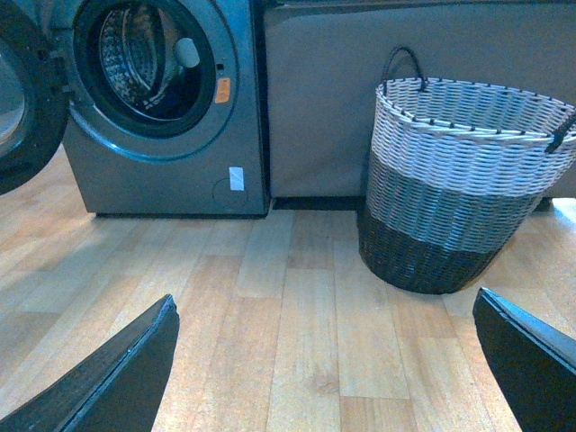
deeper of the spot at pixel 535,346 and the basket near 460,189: The basket near 460,189.
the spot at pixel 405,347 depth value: 735 mm.
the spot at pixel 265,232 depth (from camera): 1091 mm.
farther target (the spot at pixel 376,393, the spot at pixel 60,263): The spot at pixel 60,263.
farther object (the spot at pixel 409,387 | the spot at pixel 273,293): The spot at pixel 273,293.
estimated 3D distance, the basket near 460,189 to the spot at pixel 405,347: 340 mm.
